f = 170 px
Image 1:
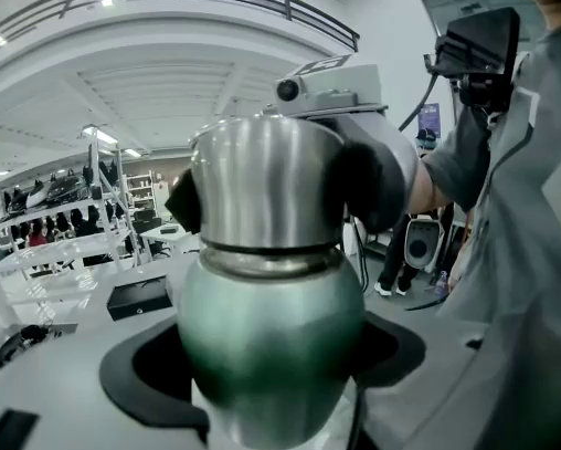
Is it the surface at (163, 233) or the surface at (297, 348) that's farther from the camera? surface at (163, 233)
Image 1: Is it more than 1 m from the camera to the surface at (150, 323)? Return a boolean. false
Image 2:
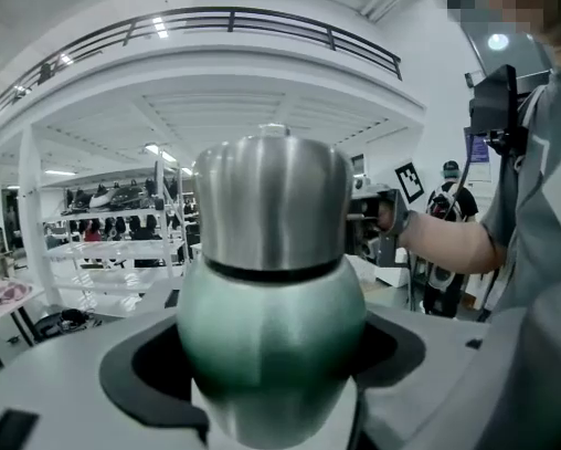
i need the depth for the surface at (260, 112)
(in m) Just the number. 2.4
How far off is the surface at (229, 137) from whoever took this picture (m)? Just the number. 3.4
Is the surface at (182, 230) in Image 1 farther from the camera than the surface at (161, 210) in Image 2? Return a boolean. true
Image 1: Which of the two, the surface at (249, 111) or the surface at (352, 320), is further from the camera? surface at (249, 111)
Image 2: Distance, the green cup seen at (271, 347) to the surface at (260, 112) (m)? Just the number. 3.0
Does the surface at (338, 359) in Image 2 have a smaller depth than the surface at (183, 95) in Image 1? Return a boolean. true
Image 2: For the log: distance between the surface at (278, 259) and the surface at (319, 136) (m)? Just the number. 4.2
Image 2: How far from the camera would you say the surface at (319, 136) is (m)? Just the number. 3.6
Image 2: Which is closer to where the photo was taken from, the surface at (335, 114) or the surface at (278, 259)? surface at (278, 259)
